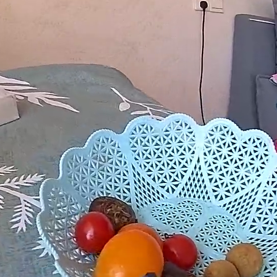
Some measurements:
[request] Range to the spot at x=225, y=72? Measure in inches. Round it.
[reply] ~62 in
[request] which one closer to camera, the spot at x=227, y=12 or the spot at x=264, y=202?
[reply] the spot at x=264, y=202
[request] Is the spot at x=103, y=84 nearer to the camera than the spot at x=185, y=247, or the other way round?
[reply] the spot at x=185, y=247
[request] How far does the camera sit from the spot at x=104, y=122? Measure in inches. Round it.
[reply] ~17 in
